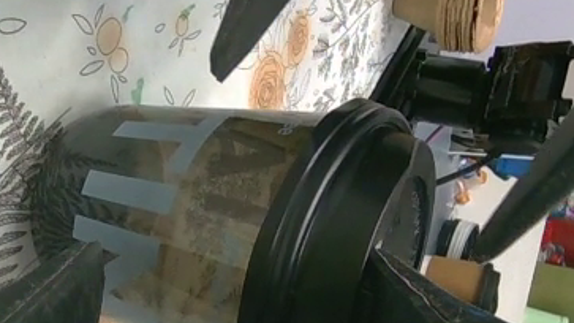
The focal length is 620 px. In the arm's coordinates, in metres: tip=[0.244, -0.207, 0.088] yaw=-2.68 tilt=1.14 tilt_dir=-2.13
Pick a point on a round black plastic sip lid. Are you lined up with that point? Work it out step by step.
Round black plastic sip lid: at (354, 193)
Spot straight below the gripper: (101, 225)
Offset right in the picture ≈ 0.006 m
Offset up in the picture ≈ 0.021 m
Picture right, in the arm's axes = (cos(yaw), sin(yaw)) = (cos(-2.68), sin(-2.68)) = (-0.895, -0.445)
Picture up, in the arm's axes = (-sin(yaw), cos(yaw)) = (0.445, -0.895)
Move = offset right × picture right + offset up × picture up = 0.006 × (-0.895, -0.445) + 0.021 × (0.445, -0.895) = (0.004, -0.021) m
Goal = tip + move = (0.244, -0.207) + (0.004, -0.021) = (0.248, -0.228) m
Distance to move = √(0.004² + (-0.021)²) = 0.021 m
Lined up (within 0.02 m)? 0.021 ≥ 0.02, so no
